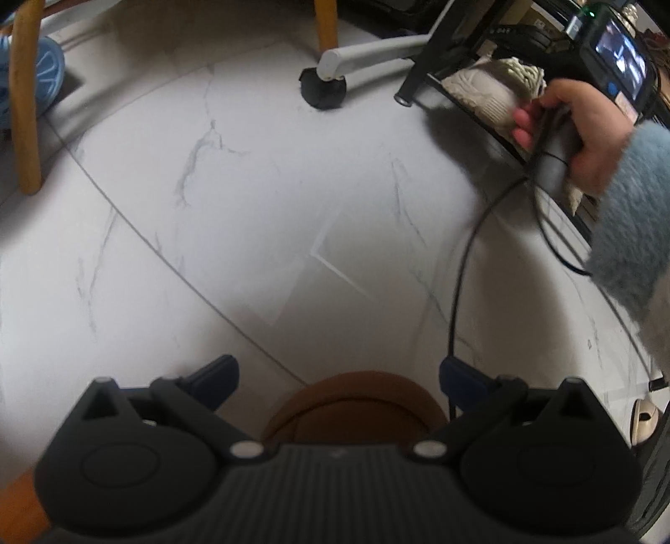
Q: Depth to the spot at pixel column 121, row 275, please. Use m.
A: 0.170 m, roughly.
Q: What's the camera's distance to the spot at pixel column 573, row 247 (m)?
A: Maybe 0.373 m.
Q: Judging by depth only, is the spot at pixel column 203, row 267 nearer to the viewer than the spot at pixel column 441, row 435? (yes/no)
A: No.
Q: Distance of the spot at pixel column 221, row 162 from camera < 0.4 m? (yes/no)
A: Yes.
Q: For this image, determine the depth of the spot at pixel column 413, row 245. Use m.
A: The camera is 0.257 m from the spot at pixel column 413, row 245.
